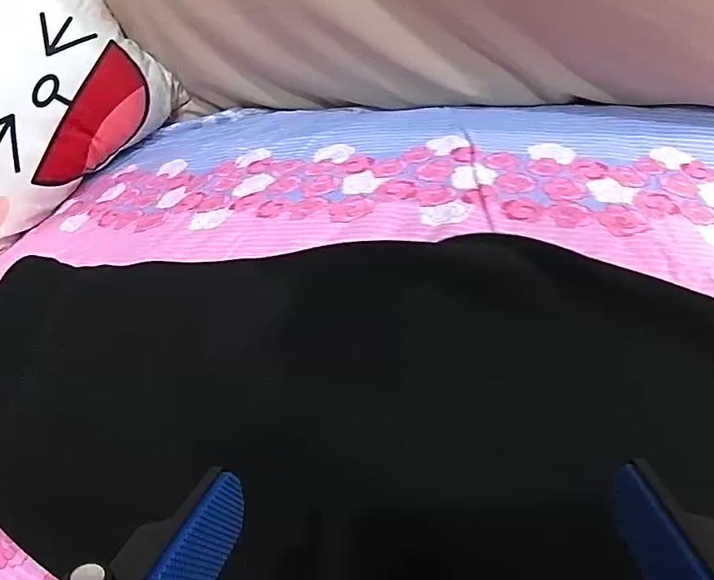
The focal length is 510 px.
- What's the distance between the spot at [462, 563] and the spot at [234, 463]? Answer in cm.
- Approximately 9.6 centimeters.
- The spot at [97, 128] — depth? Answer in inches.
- Approximately 20.9 inches.
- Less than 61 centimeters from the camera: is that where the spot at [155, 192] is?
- Yes.
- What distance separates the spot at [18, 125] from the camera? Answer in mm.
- Approximately 458 millimeters.
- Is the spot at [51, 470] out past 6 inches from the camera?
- Yes.
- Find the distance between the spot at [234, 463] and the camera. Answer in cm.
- Approximately 19.3 centimeters.
